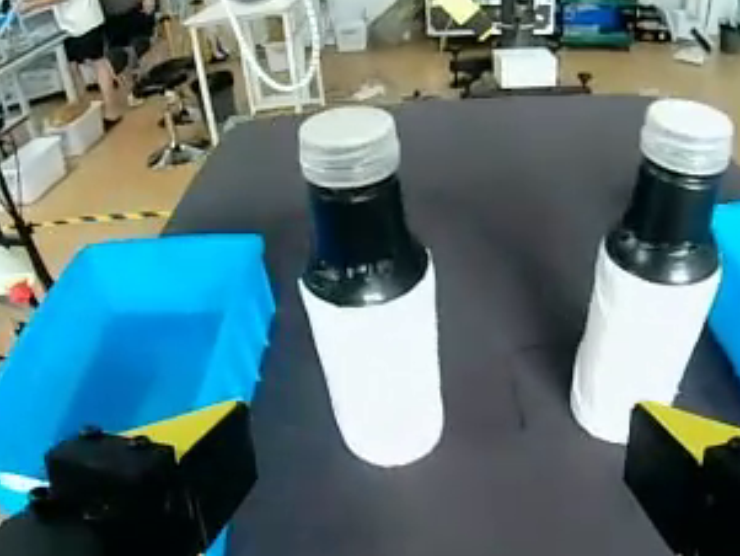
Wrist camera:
**need distance the surface at (551, 535) to the surface at (519, 476)
Report lengths in cm. Answer in JSON.**
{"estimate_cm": 4.3}

**Estimate the distance between the camera and the surface at (360, 75). Report lengths in cm. Answer in JSON.**
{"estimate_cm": 333.2}

**Which one is less deep in the scene, the surface at (409, 156) or the surface at (551, 535)? Answer in JSON.**
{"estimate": "surface at (551, 535)"}

**At what distance from the camera does the surface at (303, 495) appear in cm? Answer in JSON.**
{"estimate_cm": 28.8}

**What's the range from the camera to the surface at (502, 382) in cm? Answer in JSON.**
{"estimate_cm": 33.5}

**Using depth, how far is the surface at (303, 495) from the surface at (360, 75) in cm? Answer in JSON.**
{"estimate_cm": 338.8}

**For this image, determine the depth of the surface at (333, 389). Report lengths in cm. Answer in JSON.**
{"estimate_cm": 27.1}

**depth of the surface at (519, 476)
Report lengths in cm. Answer in JSON.**
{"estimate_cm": 27.8}

